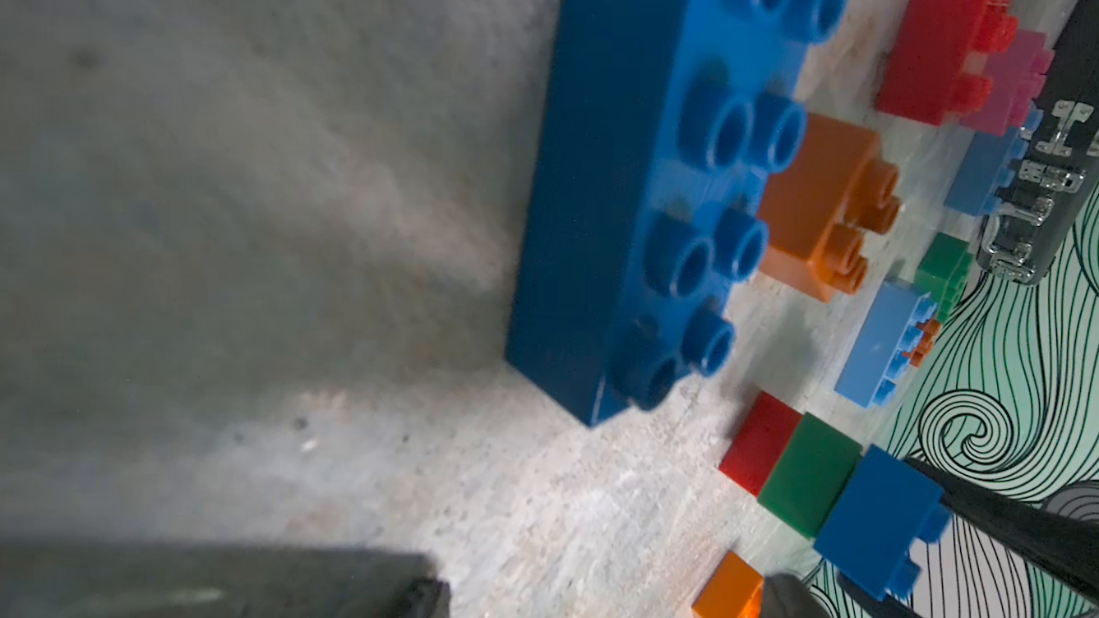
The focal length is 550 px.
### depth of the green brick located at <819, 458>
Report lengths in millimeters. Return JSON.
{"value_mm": 174}

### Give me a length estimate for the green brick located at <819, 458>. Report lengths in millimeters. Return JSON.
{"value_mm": 31}

